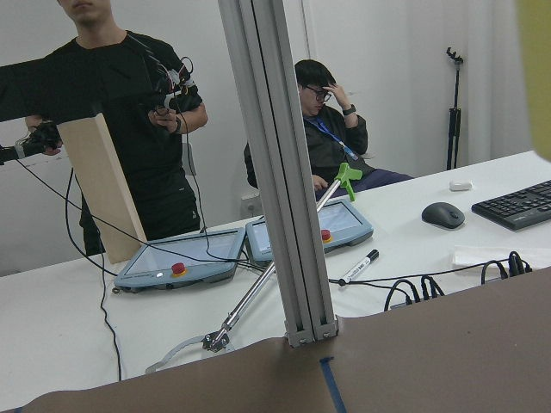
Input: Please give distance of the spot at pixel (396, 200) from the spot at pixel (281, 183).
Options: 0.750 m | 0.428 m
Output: 0.750 m
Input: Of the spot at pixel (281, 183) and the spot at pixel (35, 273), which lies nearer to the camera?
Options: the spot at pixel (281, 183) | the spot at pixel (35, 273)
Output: the spot at pixel (281, 183)
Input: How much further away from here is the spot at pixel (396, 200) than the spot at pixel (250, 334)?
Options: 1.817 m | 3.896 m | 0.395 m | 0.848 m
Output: 0.395 m
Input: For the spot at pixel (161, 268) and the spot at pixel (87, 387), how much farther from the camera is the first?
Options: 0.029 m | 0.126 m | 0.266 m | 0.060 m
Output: 0.266 m
